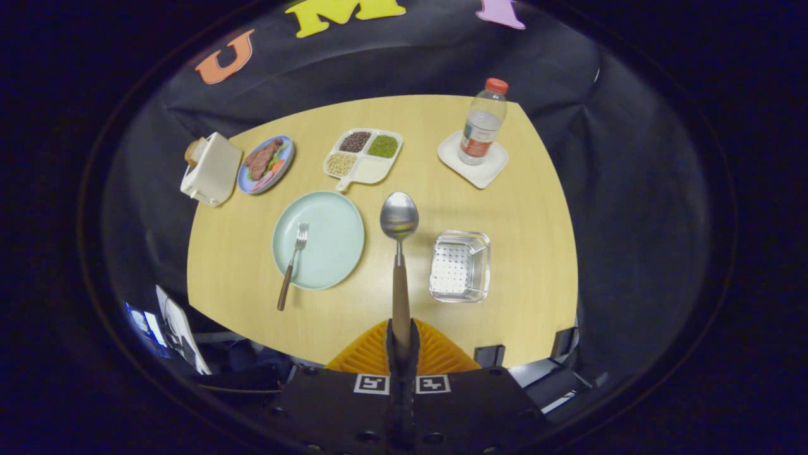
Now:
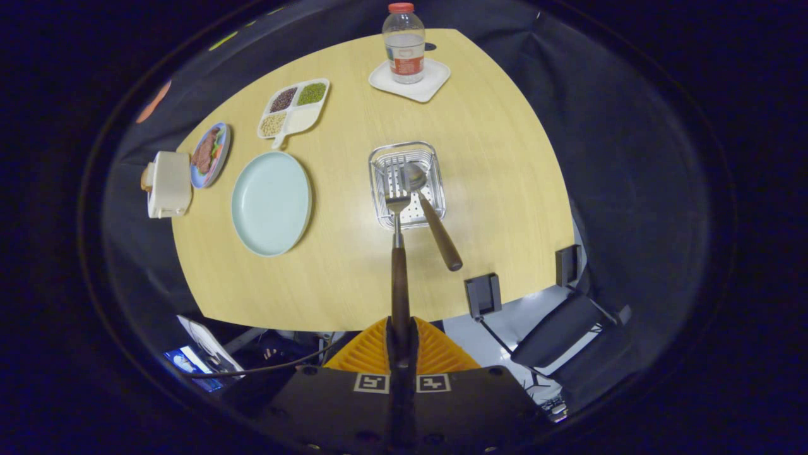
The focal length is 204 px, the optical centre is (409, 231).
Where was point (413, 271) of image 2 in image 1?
hidden
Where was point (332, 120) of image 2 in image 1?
[397, 181]
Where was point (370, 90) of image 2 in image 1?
[436, 162]
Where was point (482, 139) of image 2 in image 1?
[520, 231]
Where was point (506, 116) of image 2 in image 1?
[544, 211]
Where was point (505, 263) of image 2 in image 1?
[513, 337]
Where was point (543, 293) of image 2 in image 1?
[531, 367]
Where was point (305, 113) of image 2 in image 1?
[374, 165]
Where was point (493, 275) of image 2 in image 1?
[501, 346]
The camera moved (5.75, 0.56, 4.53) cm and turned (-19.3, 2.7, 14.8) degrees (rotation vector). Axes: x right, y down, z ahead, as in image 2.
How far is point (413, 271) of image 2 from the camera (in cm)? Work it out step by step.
Match in image 1: hidden, so can't triangulate
Depth ≈ 31.7 cm
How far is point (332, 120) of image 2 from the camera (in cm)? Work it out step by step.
Match in image 1: (397, 181)
Lens distortion: too large to triangulate
Depth ≈ 30.0 cm
